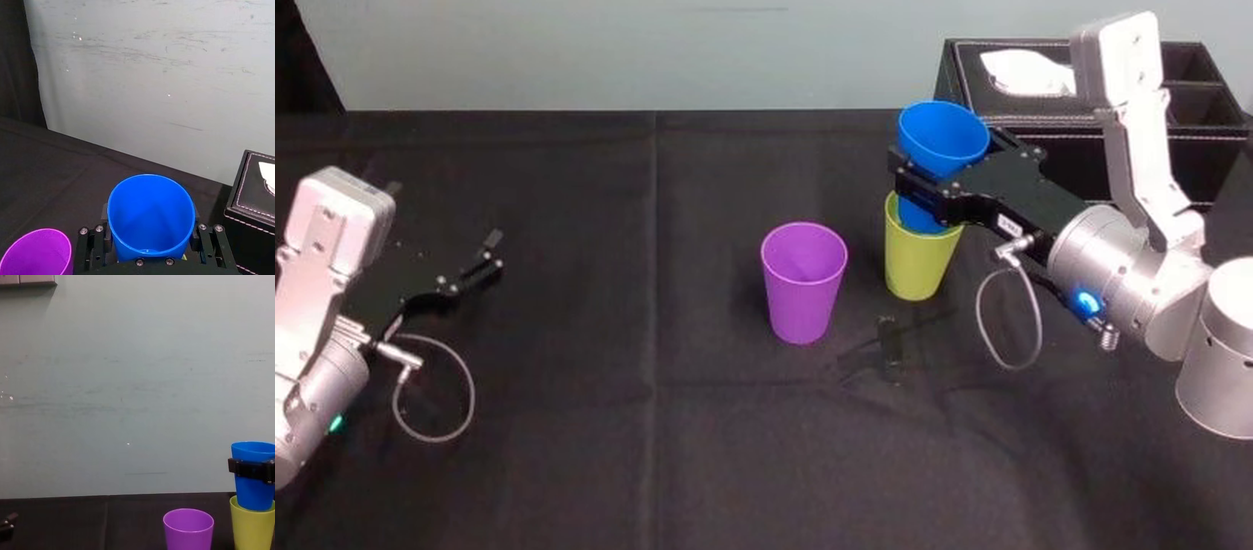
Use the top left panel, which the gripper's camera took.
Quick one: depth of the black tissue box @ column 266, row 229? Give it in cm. about 22.0 cm
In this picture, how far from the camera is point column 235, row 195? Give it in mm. about 251 mm
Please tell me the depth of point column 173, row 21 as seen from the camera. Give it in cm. about 56.1 cm
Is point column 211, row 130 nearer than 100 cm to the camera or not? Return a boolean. true
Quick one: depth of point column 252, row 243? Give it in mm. about 237 mm
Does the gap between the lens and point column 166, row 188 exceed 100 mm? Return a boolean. true
